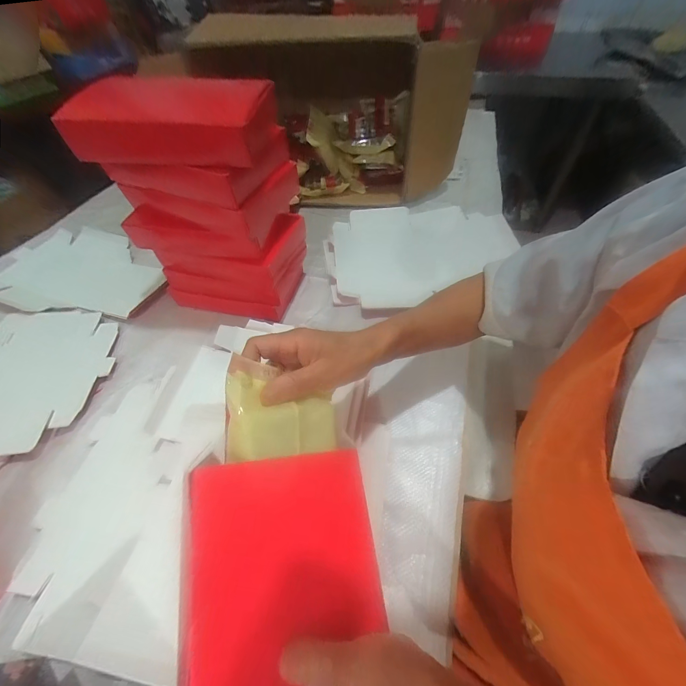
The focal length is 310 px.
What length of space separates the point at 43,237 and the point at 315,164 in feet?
1.946

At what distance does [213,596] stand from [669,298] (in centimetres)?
30.0

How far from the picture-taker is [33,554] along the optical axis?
317 millimetres

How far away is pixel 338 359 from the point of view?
25.7 cm

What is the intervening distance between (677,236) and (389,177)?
2.222 feet

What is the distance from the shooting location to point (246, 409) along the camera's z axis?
22.6 cm

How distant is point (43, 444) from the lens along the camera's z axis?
401 mm

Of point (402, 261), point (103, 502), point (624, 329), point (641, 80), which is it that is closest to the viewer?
point (624, 329)

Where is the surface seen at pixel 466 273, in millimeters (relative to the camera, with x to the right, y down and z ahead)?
(307, -172, 770)

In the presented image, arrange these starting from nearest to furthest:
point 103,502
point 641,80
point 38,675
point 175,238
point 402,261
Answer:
point 38,675 < point 103,502 < point 175,238 < point 402,261 < point 641,80

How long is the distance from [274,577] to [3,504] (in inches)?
15.53

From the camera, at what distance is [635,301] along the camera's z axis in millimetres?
184

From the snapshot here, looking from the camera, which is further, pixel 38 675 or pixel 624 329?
pixel 38 675

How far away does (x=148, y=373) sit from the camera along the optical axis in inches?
17.79

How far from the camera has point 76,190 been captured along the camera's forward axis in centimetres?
135.3

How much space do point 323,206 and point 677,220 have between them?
0.647 m

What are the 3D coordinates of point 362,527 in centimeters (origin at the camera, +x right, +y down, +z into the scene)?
(1.5, 14.5, 24.2)

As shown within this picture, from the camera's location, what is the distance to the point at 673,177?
0.205 metres

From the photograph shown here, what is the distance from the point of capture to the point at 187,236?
422mm

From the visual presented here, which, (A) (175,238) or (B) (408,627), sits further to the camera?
(A) (175,238)

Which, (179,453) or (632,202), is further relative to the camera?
(179,453)

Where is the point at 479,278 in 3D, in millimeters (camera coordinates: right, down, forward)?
(159, -75, 360)

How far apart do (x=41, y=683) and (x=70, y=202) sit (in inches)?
68.17
